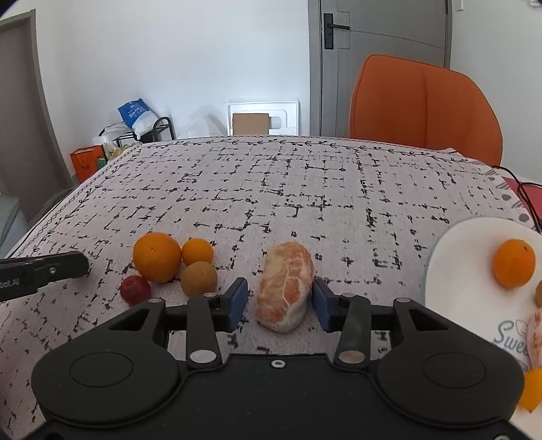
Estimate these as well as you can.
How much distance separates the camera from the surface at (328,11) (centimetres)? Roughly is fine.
~104 cm.

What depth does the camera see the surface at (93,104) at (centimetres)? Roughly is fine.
~158 cm.

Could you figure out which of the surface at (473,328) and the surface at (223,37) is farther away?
The surface at (223,37).

